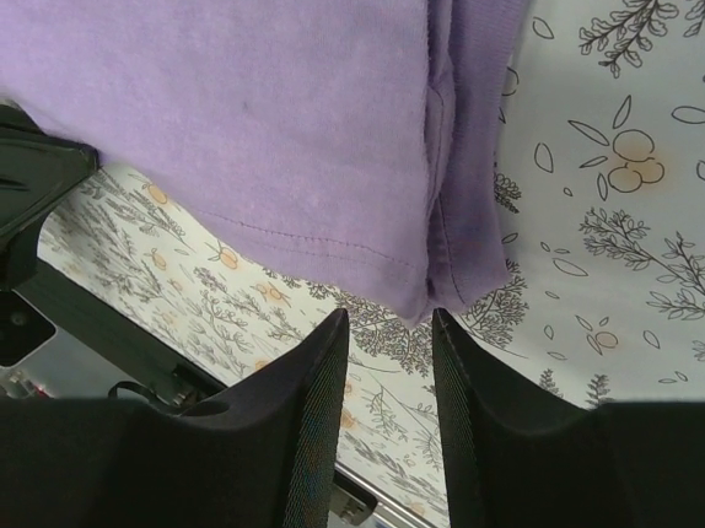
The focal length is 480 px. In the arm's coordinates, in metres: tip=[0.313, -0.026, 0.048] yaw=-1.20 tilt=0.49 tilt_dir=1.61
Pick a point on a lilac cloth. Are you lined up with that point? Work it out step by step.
Lilac cloth: pixel (279, 91)
Where the gripper would land: (412, 285)
Error right in the picture ~ -0.043 m
Error up in the picture ~ 0.058 m
Picture right, in the arm's axes = (cos(yaw), sin(yaw)) = (cos(-1.20), sin(-1.20)) = (0.362, -0.932)
Picture up, in the arm's axes = (-sin(yaw), cos(yaw)) = (0.932, 0.362)
Move = error right * picture right + error up * picture up = -0.043 * (0.362, -0.932) + 0.058 * (0.932, 0.362) = (0.038, 0.061) m
New position = tip + move = (0.313, -0.026) + (0.038, 0.061) = (0.351, 0.035) m
Distance to move = sqrt(0.038**2 + 0.061**2) = 0.072 m
Lined up (within 0.02 m)? 0.072 >= 0.02, so no
